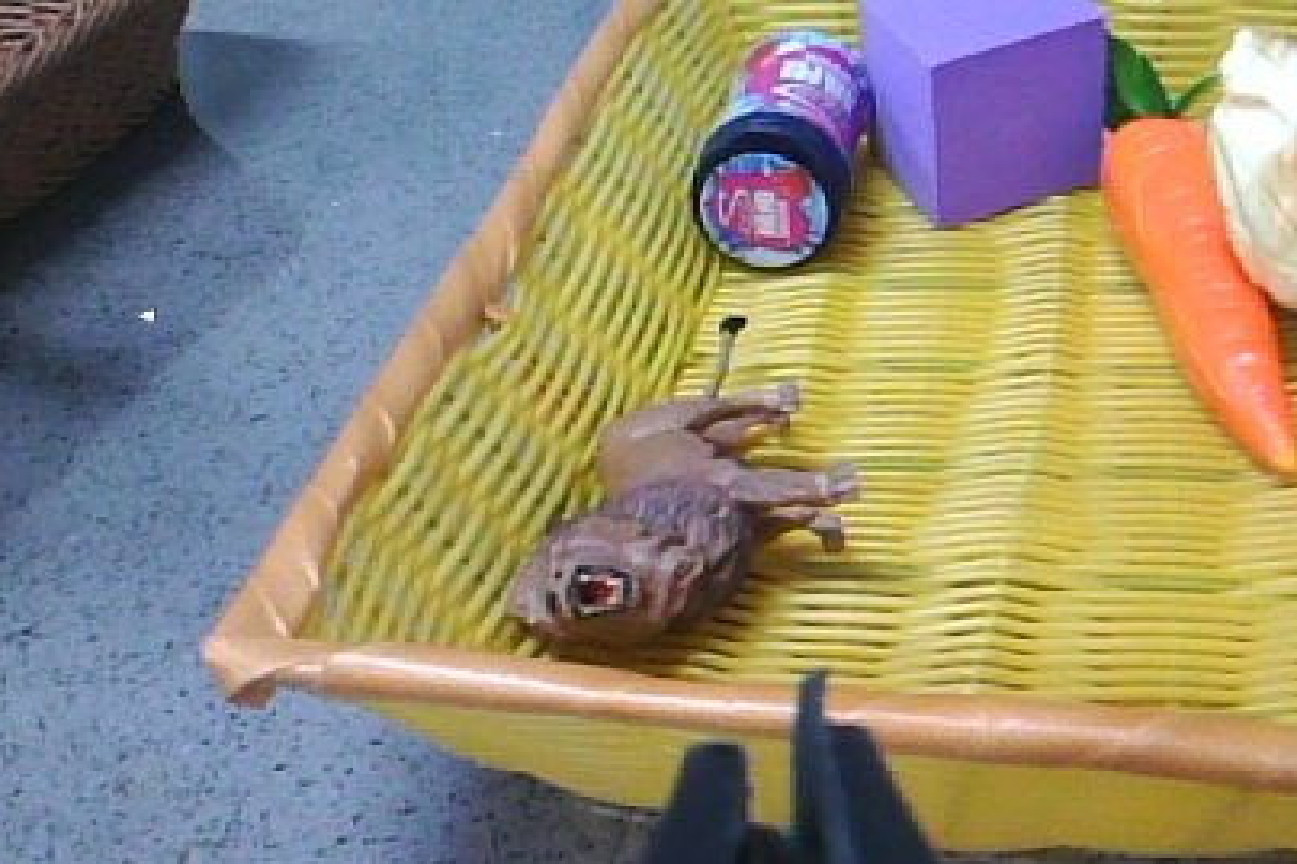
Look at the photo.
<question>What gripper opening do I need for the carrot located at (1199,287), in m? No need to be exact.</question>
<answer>0.03 m</answer>
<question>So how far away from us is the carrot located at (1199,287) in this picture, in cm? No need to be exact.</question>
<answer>43 cm</answer>
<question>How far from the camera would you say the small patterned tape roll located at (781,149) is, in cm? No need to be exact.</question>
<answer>47 cm</answer>
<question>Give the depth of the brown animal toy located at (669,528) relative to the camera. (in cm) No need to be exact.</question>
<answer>34 cm</answer>
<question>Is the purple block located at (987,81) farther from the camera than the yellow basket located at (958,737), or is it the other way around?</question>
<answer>the purple block</answer>
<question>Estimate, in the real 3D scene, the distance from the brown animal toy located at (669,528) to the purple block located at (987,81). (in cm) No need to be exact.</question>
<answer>21 cm</answer>
